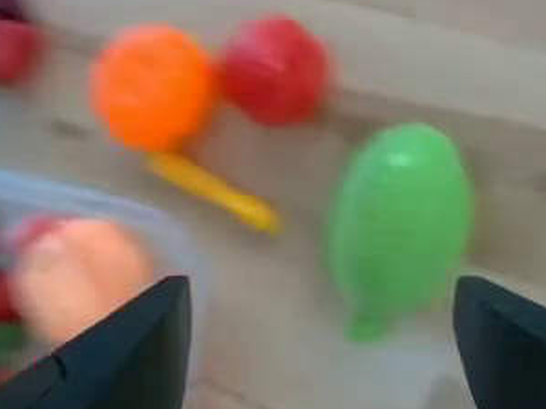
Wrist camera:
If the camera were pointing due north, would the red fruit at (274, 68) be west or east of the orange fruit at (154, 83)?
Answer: east
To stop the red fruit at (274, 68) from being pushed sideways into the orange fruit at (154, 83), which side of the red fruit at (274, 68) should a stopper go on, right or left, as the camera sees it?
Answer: left
